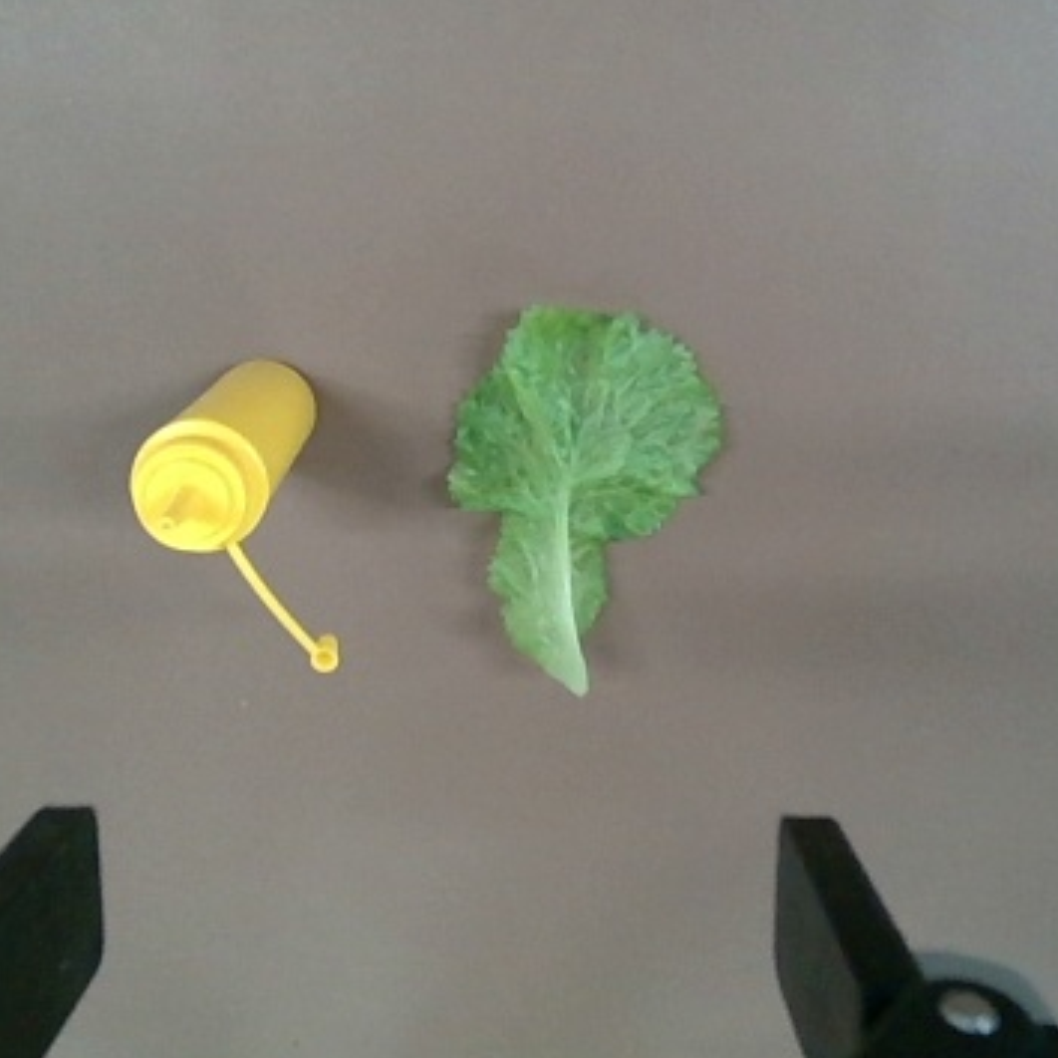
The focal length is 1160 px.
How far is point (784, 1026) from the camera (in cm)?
61.1
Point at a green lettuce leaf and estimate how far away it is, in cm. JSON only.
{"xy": [593, 422], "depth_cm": 51.9}
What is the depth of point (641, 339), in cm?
52.2
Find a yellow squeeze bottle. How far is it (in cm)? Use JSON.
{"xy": [207, 473], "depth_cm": 38.8}
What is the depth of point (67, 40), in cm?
49.7
